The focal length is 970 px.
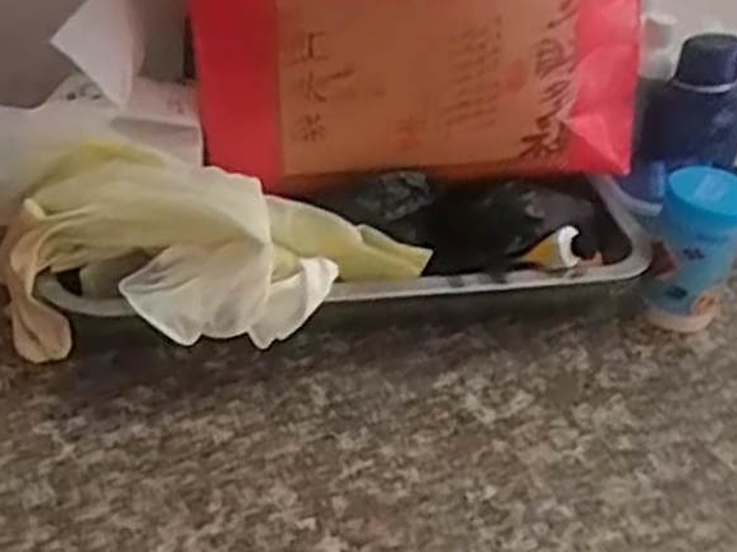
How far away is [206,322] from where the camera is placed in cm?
48.1

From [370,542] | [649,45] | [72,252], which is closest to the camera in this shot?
[370,542]

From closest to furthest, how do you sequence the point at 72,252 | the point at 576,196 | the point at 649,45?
the point at 72,252 → the point at 576,196 → the point at 649,45

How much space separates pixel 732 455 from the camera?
51.3 centimetres

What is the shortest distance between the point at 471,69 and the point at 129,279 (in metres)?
0.21

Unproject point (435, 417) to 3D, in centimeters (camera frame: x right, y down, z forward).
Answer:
(3.5, 7.5, 51.5)

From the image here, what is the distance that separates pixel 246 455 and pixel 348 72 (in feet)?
0.68

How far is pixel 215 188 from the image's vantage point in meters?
0.50

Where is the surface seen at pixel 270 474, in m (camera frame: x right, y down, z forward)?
(-0.048, 0.097, 0.473)

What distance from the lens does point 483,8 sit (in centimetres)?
51.7

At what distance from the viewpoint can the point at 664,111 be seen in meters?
0.68

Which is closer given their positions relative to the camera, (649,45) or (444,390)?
(444,390)

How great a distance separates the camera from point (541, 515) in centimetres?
46.9

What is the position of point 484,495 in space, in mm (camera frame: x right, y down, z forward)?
(56, 107, 475)

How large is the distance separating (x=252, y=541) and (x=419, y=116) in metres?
0.24

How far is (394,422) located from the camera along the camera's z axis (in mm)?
510

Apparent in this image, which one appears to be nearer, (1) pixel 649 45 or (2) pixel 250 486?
(2) pixel 250 486

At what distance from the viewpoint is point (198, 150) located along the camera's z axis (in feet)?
1.77

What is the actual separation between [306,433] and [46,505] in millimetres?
131

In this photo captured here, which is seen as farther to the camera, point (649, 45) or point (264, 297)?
point (649, 45)

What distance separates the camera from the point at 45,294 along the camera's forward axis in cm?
50.3

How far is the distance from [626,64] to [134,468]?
1.149 feet
